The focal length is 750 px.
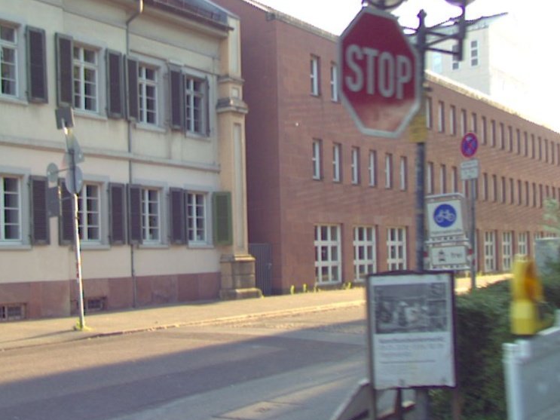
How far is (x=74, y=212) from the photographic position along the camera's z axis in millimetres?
18182

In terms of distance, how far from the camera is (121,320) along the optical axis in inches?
679

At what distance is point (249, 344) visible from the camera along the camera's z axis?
1228cm

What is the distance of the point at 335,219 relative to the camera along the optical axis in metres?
29.3

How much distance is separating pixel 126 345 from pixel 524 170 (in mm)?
41152

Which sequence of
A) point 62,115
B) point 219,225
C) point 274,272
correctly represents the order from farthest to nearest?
point 274,272
point 219,225
point 62,115

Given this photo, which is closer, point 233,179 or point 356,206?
point 233,179

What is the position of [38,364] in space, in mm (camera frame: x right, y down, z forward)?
(-3338, 2079, 9958)

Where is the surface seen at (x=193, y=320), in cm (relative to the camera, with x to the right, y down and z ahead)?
(-202, 252, 1745)

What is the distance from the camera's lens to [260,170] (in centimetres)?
2657

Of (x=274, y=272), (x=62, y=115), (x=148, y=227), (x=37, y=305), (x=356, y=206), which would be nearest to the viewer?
(x=62, y=115)

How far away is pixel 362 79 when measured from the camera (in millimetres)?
5484

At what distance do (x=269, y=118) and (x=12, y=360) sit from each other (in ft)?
55.8

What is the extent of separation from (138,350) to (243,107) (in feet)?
45.8

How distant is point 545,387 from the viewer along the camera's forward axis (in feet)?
19.8

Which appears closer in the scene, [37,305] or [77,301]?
[37,305]

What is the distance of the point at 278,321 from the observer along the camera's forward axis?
16903 millimetres

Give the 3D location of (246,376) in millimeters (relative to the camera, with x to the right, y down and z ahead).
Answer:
(-426, 2029, 9422)

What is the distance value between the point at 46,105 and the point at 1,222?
3.63 meters

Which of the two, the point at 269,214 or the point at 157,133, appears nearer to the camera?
the point at 157,133

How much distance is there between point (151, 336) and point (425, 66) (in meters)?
9.37

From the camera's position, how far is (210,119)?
23.8 meters

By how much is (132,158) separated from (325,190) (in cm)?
1008
